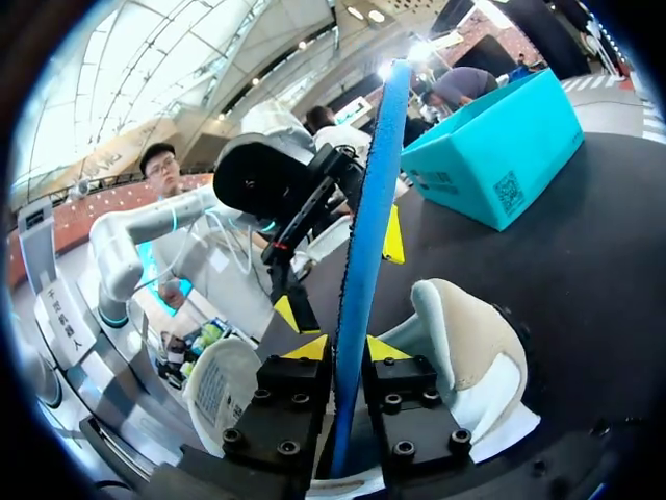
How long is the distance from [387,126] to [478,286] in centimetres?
21.3

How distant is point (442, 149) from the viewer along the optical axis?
0.239 m

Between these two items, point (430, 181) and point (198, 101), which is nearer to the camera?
point (430, 181)

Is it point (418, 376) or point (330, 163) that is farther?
point (330, 163)

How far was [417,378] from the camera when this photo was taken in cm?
7.3

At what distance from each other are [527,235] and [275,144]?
0.932 feet

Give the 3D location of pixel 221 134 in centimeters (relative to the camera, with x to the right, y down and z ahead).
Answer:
(-346.5, -332.2, 459.4)

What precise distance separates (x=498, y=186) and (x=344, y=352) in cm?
26.2

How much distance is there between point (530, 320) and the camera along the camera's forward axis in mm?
131

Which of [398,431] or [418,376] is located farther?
[418,376]

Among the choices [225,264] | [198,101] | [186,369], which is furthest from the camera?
[198,101]

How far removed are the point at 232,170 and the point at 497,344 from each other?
20.1 cm

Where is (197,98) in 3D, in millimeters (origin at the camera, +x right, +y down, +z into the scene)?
(-3553, -3724, 3211)

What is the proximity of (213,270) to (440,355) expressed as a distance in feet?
3.054

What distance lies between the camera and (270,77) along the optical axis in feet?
13.698

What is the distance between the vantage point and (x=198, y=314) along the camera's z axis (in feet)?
5.706

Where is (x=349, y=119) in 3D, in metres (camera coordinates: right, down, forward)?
(0.040, -4.030, 5.560)

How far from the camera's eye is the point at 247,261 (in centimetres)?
86.0

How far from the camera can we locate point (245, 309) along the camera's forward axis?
839 mm

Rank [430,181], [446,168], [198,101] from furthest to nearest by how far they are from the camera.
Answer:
[198,101]
[430,181]
[446,168]

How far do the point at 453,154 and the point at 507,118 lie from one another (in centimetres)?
9.8

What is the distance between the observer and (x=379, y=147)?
0.061 metres

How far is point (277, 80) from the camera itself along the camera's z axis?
4374 mm
